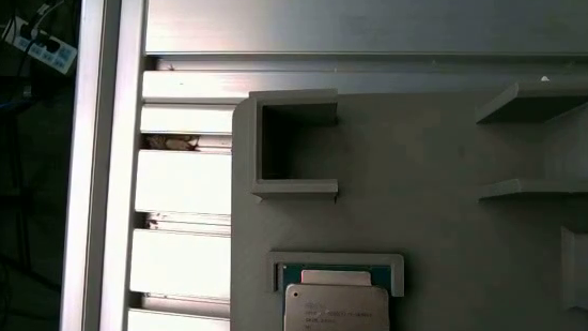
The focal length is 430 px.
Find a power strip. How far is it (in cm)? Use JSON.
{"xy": [49, 50], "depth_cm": 107.9}
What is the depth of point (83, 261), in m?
0.21
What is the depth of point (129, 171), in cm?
21.3
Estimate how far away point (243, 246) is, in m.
0.19
